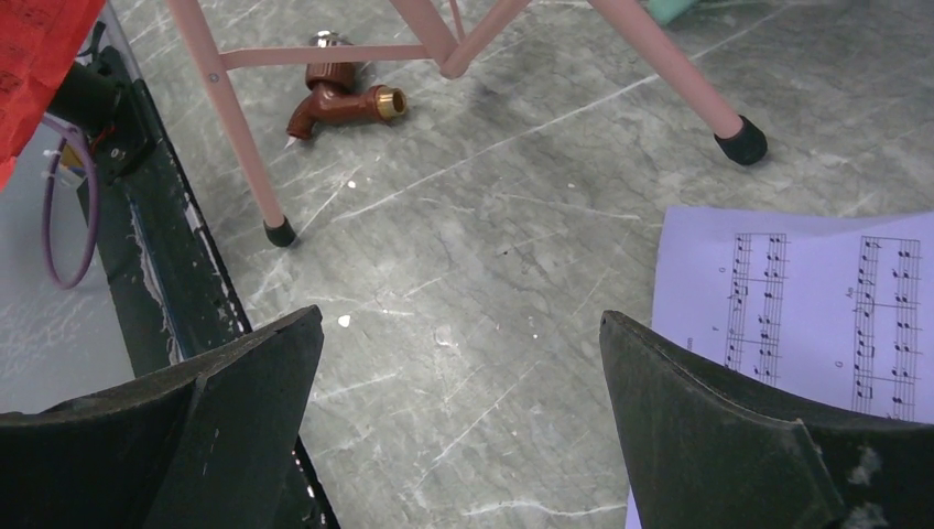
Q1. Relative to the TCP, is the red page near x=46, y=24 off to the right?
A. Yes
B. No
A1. B. No

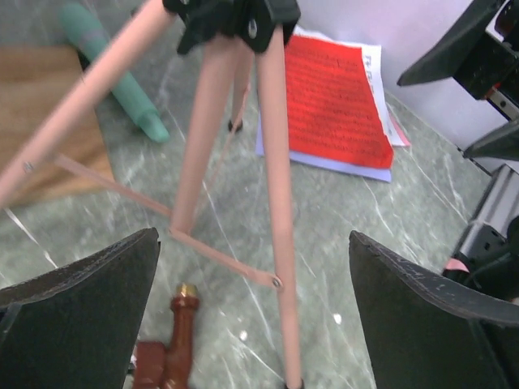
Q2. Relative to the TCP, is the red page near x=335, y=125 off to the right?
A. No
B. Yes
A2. B. Yes

